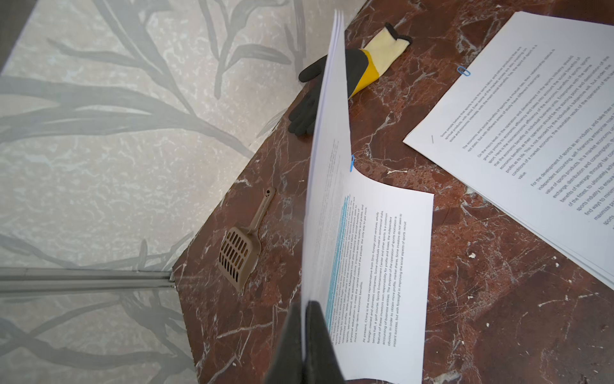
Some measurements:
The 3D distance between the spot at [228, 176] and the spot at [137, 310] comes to 13.9 in.
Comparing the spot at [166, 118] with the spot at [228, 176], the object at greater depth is the spot at [228, 176].
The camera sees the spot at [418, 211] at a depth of 11.3 in.
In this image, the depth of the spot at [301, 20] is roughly 16.9 in.
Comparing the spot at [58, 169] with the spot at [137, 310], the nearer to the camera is the spot at [58, 169].
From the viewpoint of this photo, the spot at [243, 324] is 15.3 in away.
